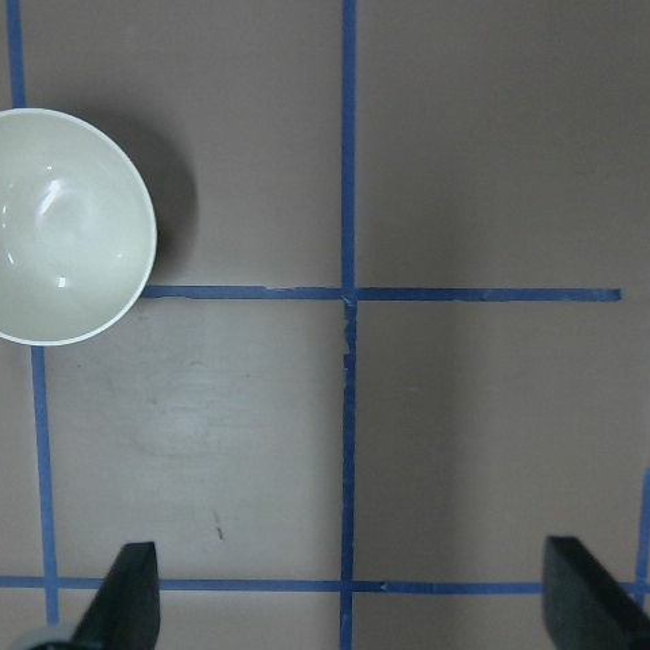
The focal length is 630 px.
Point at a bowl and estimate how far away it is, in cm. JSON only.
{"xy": [39, 215], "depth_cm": 46.5}
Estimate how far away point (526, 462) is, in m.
0.50
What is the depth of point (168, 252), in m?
0.48
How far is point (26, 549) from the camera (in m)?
0.51
